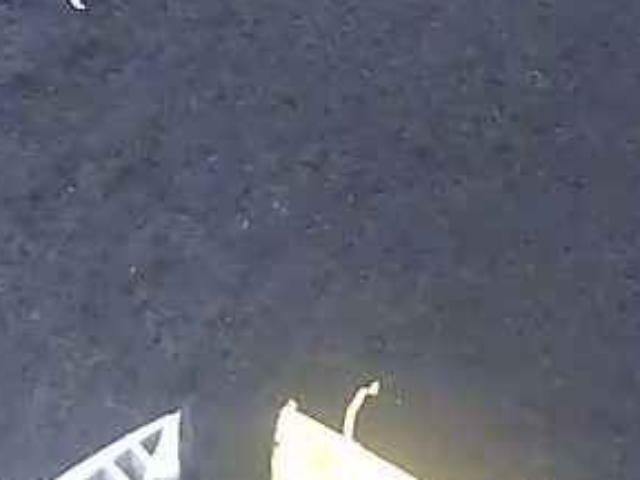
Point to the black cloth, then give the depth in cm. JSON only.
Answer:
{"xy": [530, 65], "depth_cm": 25.2}

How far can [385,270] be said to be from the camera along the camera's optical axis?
21.8 centimetres

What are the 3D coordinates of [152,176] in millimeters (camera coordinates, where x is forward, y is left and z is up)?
(222, 37, 14)

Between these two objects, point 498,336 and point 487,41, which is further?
point 487,41

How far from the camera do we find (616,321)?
8.65 inches

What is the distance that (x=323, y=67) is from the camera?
0.798 ft

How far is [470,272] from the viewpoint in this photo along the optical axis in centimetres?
22.1

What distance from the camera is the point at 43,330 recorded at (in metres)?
0.203

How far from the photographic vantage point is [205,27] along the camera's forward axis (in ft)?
0.802

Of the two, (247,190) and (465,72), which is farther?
(465,72)

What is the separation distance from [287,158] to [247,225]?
2.0cm

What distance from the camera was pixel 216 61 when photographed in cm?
24.0

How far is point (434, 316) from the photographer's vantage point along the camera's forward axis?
214 mm

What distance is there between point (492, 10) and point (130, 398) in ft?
0.446

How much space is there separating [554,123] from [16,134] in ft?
0.412

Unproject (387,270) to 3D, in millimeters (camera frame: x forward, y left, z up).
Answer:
(218, -15, -6)

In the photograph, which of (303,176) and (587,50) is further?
(587,50)

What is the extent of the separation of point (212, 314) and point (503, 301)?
6.3 centimetres
